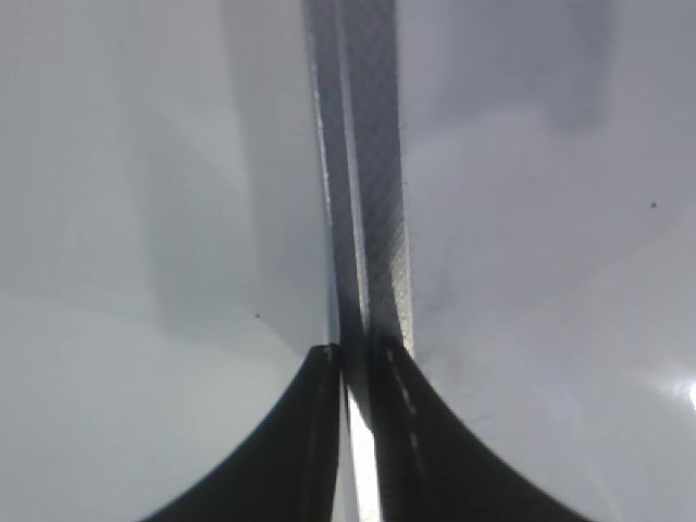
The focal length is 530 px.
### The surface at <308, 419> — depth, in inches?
Roughly 3.4 inches.

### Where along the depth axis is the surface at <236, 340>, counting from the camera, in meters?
Roughly 0.145 meters.

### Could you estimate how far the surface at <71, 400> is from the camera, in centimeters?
Roughly 14.6 centimeters.

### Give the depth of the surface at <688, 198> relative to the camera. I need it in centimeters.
Roughly 13.6 centimeters.

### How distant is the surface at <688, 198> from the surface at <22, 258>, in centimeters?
Roughly 16.7 centimeters.

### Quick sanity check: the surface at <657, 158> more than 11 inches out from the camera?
No.

